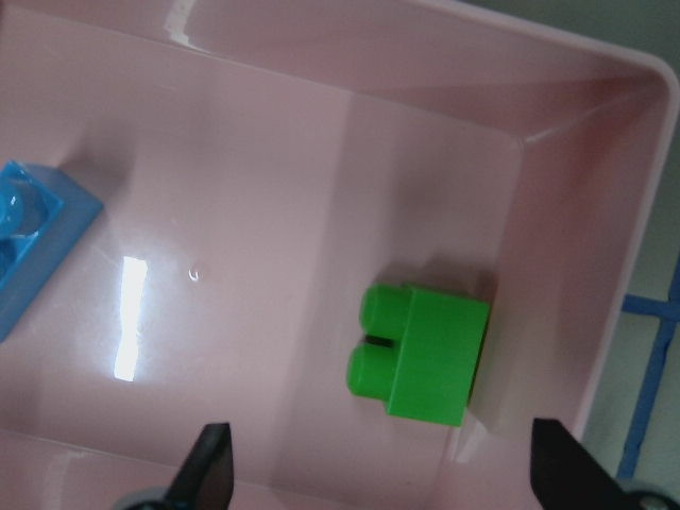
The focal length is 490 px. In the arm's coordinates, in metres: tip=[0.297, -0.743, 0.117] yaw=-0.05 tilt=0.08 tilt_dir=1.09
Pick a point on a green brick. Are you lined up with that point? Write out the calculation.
Green brick: pixel (426, 354)
Spot straight below the gripper: (361, 370)
Error right in the image ~ 0.032 m
Error up in the image ~ 0.009 m
Image right, in the arm's axes = (cos(yaw), sin(yaw)) = (cos(-0.05), sin(-0.05)) = (0.999, -0.050)
Image up, in the arm's axes = (-sin(yaw), cos(yaw)) = (0.050, 0.999)
Move = error right * image right + error up * image up = 0.032 * (0.999, -0.050) + 0.009 * (0.050, 0.999) = (0.032, 0.007) m
New position = tip + move = (0.297, -0.743) + (0.032, 0.007) = (0.329, -0.736) m
Length of the move = sqrt(0.032**2 + 0.007**2) = 0.033 m
Lined up (within 0.02 m)? 0.033 >= 0.02, so no
